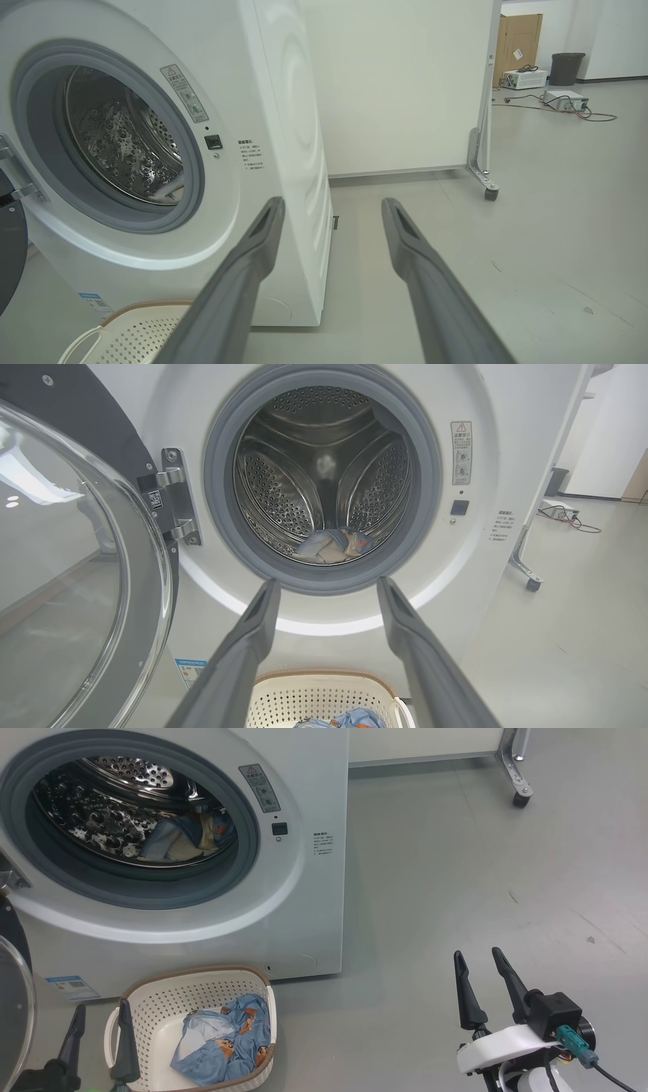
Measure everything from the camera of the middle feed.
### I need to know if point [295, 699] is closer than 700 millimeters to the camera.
Yep.

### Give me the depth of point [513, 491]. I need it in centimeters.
Approx. 29.7 centimeters.

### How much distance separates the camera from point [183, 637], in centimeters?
Approx. 41.7 centimeters.

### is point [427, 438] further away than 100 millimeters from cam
Yep.

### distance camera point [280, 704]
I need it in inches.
Approx. 16.2 inches.

